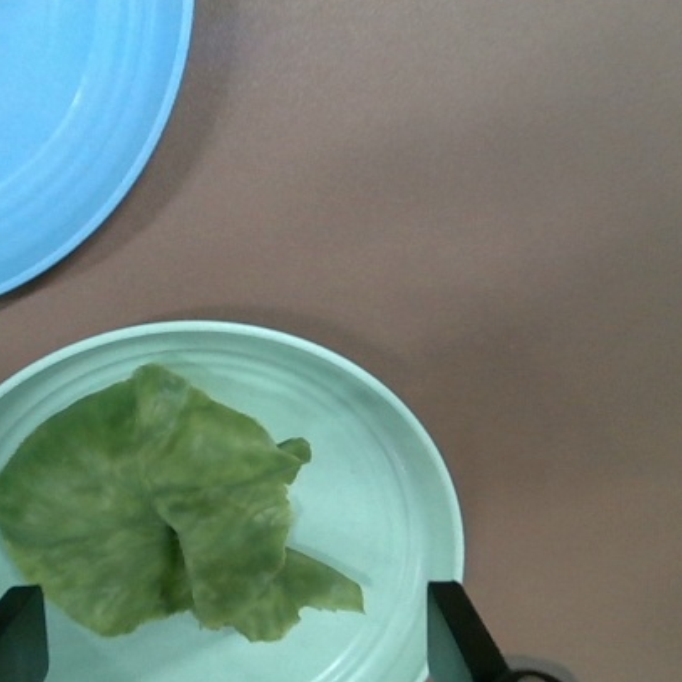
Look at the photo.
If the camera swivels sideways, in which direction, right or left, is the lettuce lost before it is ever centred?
Right
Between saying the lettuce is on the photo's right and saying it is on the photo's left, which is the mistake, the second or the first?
The first
